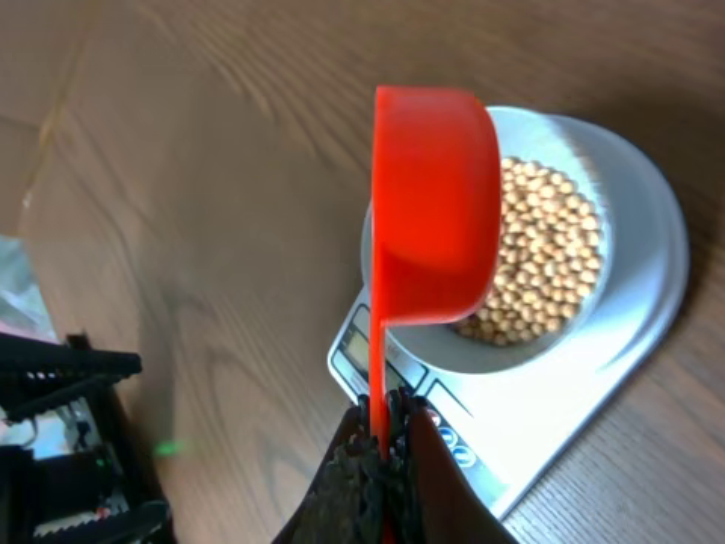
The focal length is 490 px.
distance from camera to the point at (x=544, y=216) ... 0.229 m.
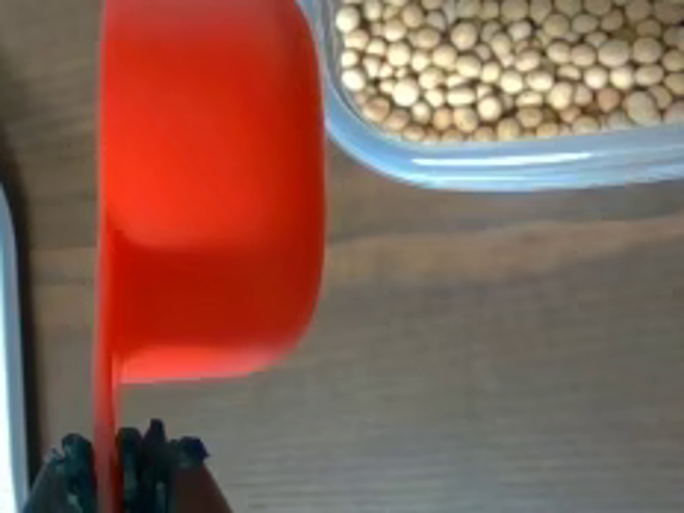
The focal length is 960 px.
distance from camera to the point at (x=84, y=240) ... 0.359 m.
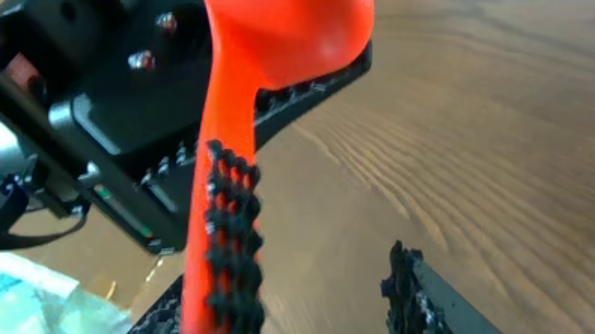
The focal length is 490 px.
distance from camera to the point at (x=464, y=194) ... 0.453 m.
